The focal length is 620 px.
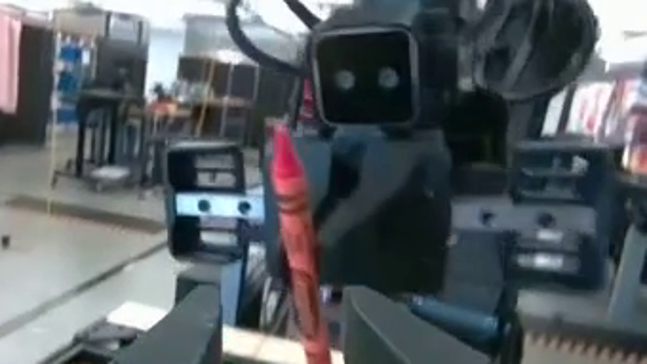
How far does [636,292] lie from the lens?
409.1cm

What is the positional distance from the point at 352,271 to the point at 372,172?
0.138 ft

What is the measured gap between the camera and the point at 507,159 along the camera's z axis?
0.253 meters

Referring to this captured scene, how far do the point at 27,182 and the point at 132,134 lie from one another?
1.080 m

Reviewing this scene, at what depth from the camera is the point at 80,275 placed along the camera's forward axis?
11.198 feet

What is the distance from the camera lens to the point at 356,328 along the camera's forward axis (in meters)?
0.093

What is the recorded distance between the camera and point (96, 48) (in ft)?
17.839

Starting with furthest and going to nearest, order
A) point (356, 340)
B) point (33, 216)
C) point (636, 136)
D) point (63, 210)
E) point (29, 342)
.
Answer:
1. point (63, 210)
2. point (33, 216)
3. point (636, 136)
4. point (29, 342)
5. point (356, 340)

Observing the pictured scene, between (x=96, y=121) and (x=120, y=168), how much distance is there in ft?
1.632

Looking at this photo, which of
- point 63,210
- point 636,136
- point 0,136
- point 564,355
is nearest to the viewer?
point 564,355

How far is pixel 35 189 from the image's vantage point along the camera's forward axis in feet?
17.415

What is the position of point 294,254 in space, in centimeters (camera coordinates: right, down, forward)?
(-0.9, 2.2, 18.5)

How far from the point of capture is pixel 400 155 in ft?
0.783

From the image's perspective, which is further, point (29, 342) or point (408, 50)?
point (29, 342)

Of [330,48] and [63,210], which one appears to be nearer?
[330,48]

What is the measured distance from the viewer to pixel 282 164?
0.169 meters

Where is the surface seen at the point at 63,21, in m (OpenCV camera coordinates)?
(-2.349, -1.453, 5.362)

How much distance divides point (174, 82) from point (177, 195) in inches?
215.13

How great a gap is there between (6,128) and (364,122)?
19.567 feet

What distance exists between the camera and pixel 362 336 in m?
0.091

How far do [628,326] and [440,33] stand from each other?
4107 mm

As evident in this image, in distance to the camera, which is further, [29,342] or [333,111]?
[29,342]

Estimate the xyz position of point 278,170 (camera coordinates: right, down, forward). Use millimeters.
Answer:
(-13, -3, 170)
